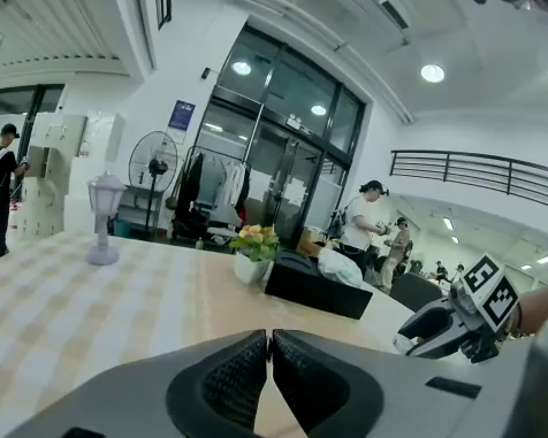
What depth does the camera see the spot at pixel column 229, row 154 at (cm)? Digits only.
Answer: 316.4
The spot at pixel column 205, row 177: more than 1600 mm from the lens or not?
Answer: Yes
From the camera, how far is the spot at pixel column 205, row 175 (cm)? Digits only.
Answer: 293.5
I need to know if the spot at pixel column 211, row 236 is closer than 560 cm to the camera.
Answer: Yes
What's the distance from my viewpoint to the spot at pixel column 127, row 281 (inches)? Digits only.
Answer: 9.9
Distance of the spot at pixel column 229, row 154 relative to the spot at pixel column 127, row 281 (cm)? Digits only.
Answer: 324.6
